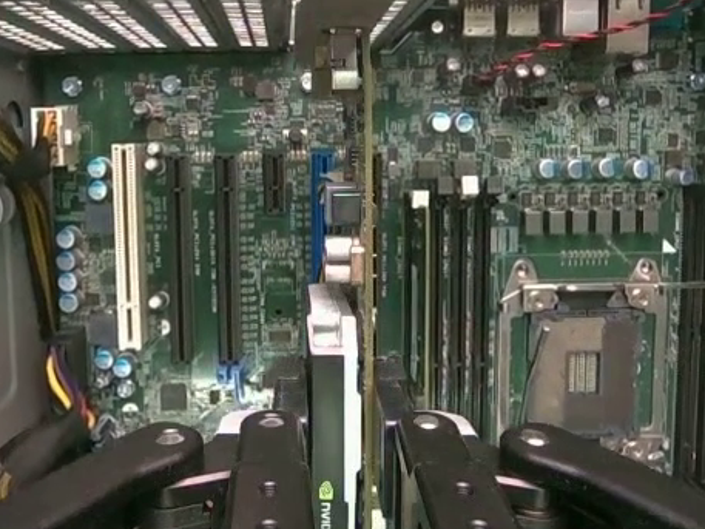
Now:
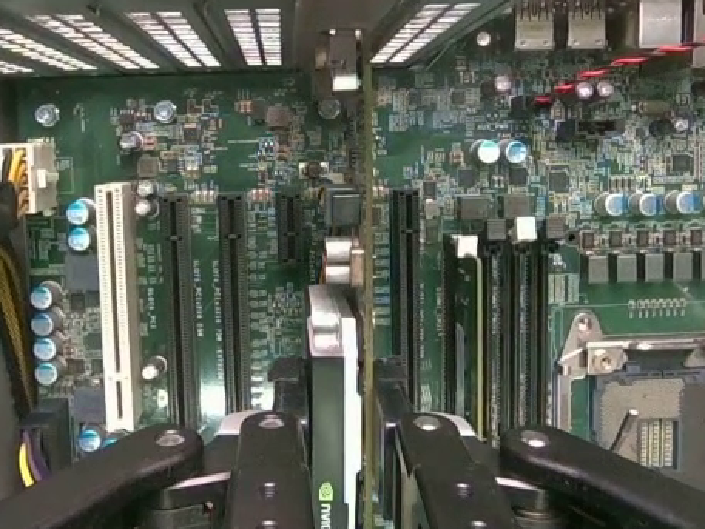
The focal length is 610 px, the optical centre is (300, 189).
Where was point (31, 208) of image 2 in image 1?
[60, 161]
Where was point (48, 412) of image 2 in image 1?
[69, 334]
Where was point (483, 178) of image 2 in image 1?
[438, 144]
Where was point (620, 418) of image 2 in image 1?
[552, 350]
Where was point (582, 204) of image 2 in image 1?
[522, 168]
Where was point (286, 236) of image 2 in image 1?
[271, 190]
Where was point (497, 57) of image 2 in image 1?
[451, 43]
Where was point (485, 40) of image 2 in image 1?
[438, 28]
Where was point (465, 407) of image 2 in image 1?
[418, 335]
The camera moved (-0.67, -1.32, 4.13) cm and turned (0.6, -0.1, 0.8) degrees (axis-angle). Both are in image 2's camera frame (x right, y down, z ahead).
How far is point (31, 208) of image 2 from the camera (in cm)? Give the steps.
Same point in image 1: (60, 161)
Lens distortion: small
Without the rotation = (60, 161) rotated by (-0.6, 0.1, -0.8) degrees = (61, 171)
Disparity in y = 171 - 208 = -37 px
Pixels from centre = 171 - 189 = -18 px
Depth = (focal length * move down - pixels from centre * move ahead) / disparity = (610 * (-1.32) - (-18) * 4.13) / (-37) = (-805.2 - (-74.34)) / (-37) = -730.86 / (-37) = 19.8 cm
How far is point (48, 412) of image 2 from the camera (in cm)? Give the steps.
Same point in image 1: (69, 334)
Lens distortion: small
Without the rotation = (69, 334) rotated by (-0.6, 0.1, -0.8) degrees = (72, 344)
Disparity in y = 344 - 412 = -68 px
Pixels from centre = 344 - 189 = 155 px
Depth = (focal length * move down - pixels from centre * move ahead) / disparity = (610 * (-1.32) - 155 * 4.13) / (-68) = (-805.2 - 640.15) / (-68) = -1445.35 / (-68) = 21.3 cm
